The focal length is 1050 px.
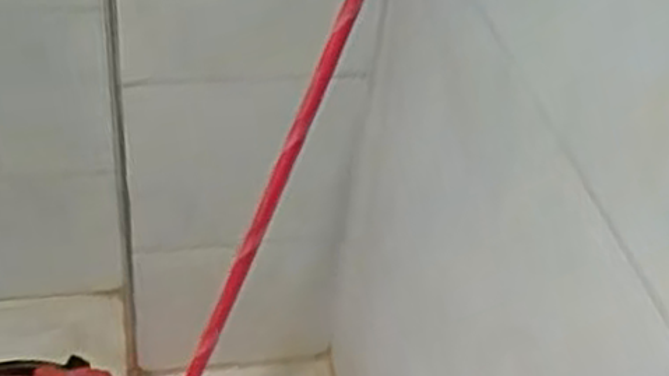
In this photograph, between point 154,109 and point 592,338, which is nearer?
point 592,338

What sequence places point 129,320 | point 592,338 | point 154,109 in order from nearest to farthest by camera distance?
point 592,338, point 154,109, point 129,320

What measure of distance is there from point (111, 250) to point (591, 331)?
920 millimetres

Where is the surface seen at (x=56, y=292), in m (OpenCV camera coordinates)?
(-0.484, 0.183, 1.846)

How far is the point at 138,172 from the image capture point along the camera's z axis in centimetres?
156.7

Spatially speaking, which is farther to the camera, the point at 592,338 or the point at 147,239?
the point at 147,239

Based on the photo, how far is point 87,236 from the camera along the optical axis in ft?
5.982

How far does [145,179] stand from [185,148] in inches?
3.12

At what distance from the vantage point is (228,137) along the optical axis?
5.072 ft

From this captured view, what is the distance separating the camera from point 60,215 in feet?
5.940

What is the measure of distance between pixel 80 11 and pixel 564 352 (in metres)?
0.892

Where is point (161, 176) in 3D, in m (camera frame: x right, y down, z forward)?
(-0.256, -0.016, 1.574)

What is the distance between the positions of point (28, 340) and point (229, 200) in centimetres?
49.9

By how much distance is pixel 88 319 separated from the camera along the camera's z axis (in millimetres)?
1847

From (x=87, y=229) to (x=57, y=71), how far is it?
28.4 centimetres

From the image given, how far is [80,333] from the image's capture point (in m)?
1.841

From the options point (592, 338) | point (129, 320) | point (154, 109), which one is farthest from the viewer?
point (129, 320)

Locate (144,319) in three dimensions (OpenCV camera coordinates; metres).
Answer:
(-0.302, 0.210, 1.680)

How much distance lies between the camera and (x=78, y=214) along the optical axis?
5.931 feet

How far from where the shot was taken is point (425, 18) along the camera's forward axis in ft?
4.243

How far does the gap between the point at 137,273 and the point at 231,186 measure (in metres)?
0.203

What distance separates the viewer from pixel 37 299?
183.8cm
